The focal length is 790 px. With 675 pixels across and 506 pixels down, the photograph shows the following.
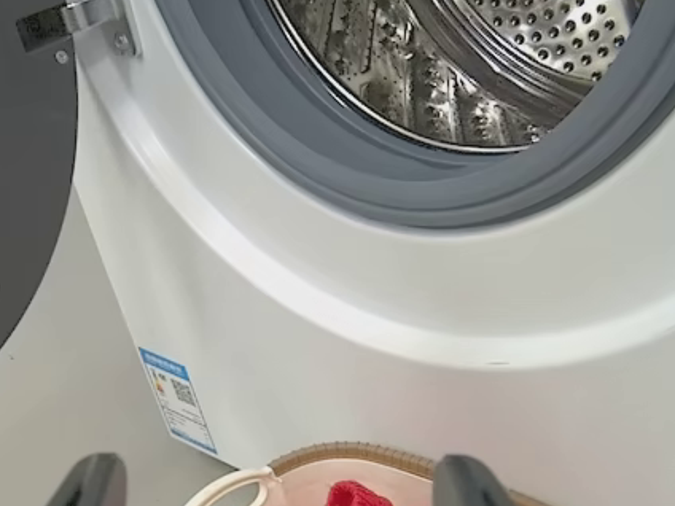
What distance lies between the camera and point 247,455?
0.660 metres

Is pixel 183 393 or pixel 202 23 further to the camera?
pixel 183 393

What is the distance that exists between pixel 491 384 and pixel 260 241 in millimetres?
181

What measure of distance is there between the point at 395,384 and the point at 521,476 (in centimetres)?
9.1

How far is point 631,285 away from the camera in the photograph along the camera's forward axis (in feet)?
1.240

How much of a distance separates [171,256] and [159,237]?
17mm

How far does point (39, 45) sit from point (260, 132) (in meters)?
0.141

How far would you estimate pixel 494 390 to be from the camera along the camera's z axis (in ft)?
1.446

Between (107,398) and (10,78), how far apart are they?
458 millimetres

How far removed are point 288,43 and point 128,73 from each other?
109mm

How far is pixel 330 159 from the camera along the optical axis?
465mm

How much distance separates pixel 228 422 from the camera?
0.650 m

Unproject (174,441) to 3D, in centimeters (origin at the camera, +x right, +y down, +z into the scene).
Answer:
(-16.3, 18.8, 75.9)

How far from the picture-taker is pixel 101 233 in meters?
0.622

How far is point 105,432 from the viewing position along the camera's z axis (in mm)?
780

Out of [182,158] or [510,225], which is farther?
[182,158]

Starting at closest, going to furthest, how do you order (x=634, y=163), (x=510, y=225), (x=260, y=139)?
(x=634, y=163) → (x=510, y=225) → (x=260, y=139)

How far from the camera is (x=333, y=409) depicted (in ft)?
1.780

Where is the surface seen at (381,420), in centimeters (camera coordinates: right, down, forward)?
(2.8, 11.1, 51.7)

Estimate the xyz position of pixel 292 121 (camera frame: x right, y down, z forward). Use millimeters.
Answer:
(-29, -78, 483)

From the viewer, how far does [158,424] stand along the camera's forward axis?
78.3cm

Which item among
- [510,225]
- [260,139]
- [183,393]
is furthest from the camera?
[183,393]

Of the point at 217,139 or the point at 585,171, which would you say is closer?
the point at 585,171
